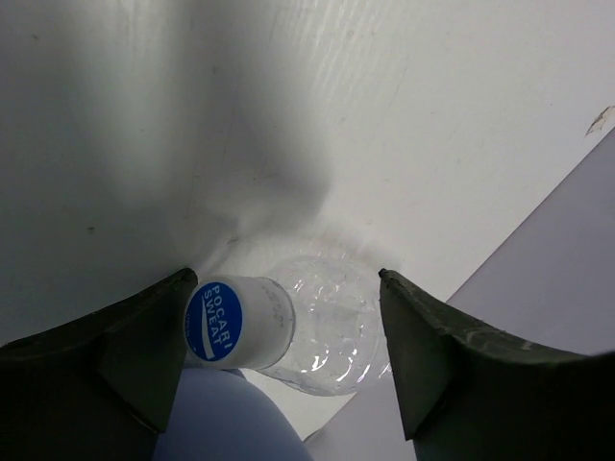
What's the 3D distance the surface at [505, 224] to the surface at [195, 16], in millimetres?
Answer: 357 mm
Tell me the distance between the camera and the surface at [195, 16]. Give it in millimetres.
Answer: 81 mm
Do you think the surface at [451, 98] or the surface at [425, 170] is closer to the camera?
Answer: the surface at [451, 98]
How far away does the surface at [231, 49] sit from the point where this was shot, in millimetres?
Answer: 91 mm
